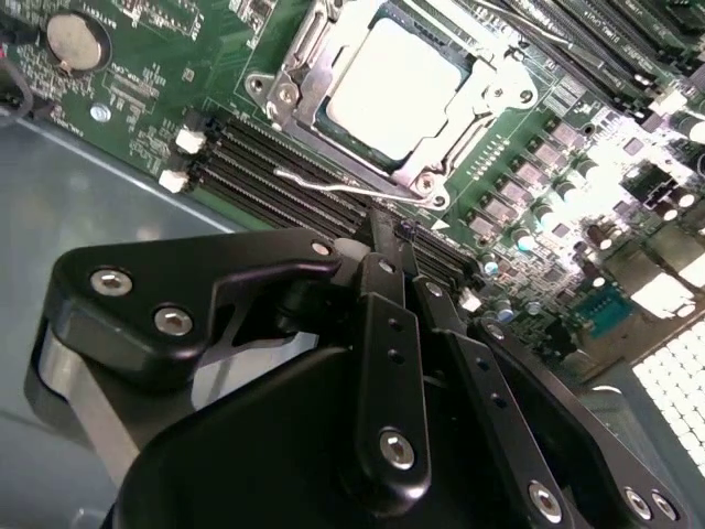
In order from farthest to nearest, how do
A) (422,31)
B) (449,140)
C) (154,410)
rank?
(449,140) > (422,31) > (154,410)

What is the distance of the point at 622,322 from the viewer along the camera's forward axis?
21.9cm

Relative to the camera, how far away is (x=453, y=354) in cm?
9.4

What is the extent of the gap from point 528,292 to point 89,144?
224 mm

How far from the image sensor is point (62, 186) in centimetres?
17.2

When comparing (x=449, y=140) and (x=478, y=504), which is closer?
(x=478, y=504)

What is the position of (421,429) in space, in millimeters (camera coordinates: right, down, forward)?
(11, 26, 69)

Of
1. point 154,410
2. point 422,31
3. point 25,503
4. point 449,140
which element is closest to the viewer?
point 154,410

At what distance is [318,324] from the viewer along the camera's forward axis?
0.361 feet

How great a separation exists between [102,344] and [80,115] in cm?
16.3

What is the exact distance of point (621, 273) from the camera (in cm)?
20.5

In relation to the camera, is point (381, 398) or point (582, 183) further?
point (582, 183)

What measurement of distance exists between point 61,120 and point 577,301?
26.5 cm

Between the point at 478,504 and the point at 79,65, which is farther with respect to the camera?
the point at 79,65

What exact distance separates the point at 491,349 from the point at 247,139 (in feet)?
0.436

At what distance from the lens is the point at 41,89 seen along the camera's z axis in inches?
7.14

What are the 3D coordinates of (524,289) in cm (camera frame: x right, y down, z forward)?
(9.2, 1.4, 22.9)

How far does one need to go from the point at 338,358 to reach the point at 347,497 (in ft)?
0.095

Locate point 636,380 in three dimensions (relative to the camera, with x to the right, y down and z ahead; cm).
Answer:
(13.3, 5.5, 20.2)

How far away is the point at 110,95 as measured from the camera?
18.1cm

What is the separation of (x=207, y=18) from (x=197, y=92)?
0.093ft

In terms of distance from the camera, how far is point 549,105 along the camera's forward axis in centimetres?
17.7

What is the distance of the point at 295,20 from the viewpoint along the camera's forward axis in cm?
16.4
